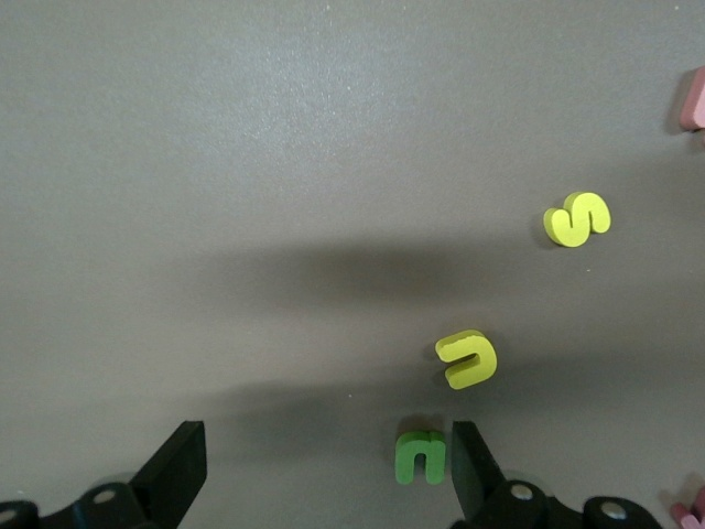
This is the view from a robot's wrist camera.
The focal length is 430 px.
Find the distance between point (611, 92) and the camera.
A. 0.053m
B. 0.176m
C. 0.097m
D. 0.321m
B
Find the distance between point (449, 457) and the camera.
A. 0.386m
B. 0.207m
B
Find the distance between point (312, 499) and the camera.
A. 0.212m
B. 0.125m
A
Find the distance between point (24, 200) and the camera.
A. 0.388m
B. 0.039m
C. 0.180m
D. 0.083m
C
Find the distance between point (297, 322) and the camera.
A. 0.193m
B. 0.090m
A
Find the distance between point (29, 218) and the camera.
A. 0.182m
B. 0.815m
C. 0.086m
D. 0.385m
A
